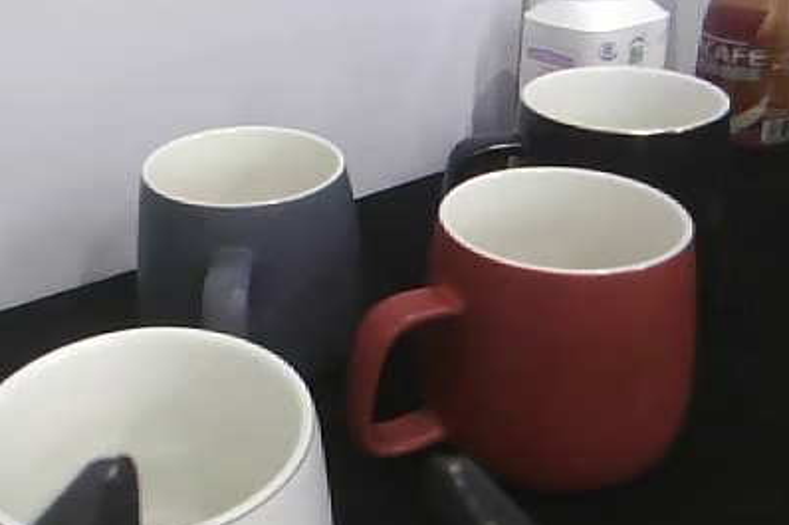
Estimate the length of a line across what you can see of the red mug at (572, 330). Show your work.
Actual size ≈ 9.3 cm
Edges: (404, 293), (694, 357)
Size in pixels = √((694 - 404)² + (357 - 293)²) = 297 px
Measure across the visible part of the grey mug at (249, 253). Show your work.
Actual size ≈ 8.4 cm
Edges: (137, 253), (359, 253)
Size in pixels = 359 - 137 = 222 px
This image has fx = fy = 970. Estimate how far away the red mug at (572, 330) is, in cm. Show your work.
Depth = focal length · actual size / size in pixels = 970 · 9.3 / 297 = 30.4 cm
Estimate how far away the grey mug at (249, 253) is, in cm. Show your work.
Depth = focal length · actual size / size in pixels = 970 · 8.4 / 222 = 36.7 cm
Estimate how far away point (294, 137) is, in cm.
39.1
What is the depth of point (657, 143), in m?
0.374
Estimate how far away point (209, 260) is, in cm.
34.0
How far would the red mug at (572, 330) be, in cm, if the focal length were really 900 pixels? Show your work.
Depth = focal length · actual size / size in pixels = 900 · 9.3 / 297 = 28.2 cm
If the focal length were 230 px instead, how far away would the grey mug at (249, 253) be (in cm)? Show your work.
Depth = focal length · actual size / size in pixels = 230 · 8.4 / 222 = 8.7 cm
